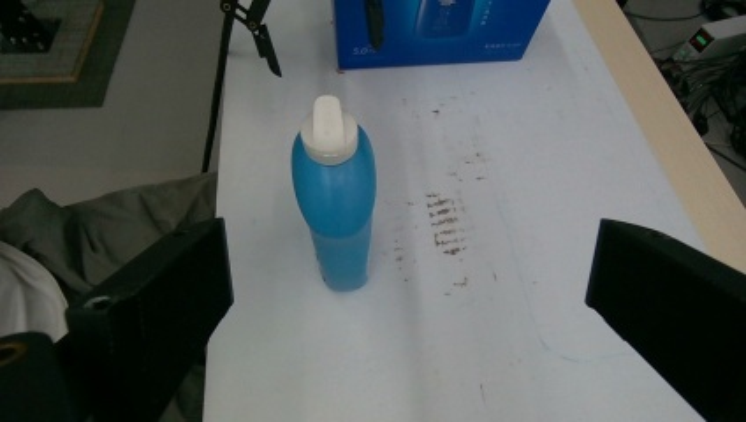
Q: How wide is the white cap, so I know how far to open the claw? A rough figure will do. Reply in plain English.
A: It measures about 3 cm.
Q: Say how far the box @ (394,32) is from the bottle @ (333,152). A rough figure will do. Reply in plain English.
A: About 30 cm, straight-line.
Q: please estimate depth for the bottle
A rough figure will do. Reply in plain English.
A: That's 21 cm.
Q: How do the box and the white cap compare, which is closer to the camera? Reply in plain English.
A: Should be the white cap.
